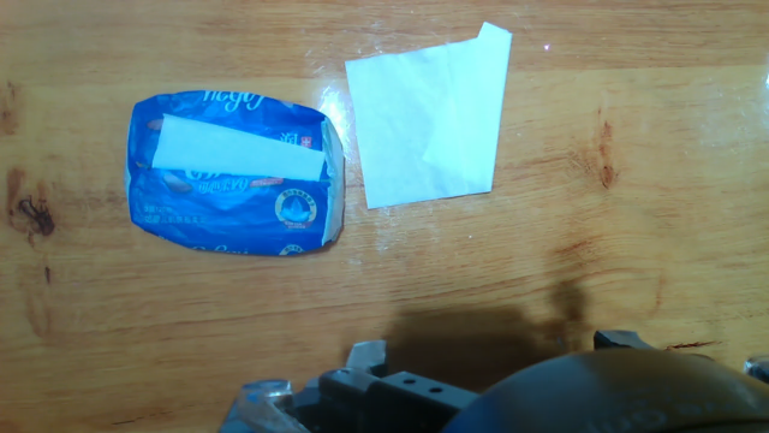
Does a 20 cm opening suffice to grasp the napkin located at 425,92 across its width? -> yes
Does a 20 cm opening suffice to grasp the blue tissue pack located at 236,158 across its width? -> yes
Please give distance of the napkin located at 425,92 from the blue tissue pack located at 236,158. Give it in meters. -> In the real scene, the napkin located at 425,92 and the blue tissue pack located at 236,158 are separated by 0.152 m, point to point.
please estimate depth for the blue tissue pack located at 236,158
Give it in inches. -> From the lens, the blue tissue pack located at 236,158 is about 15.2 in away.
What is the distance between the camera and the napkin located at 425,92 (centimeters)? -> Seen from the camera, the napkin located at 425,92 lies at a depth of 42.2 cm.
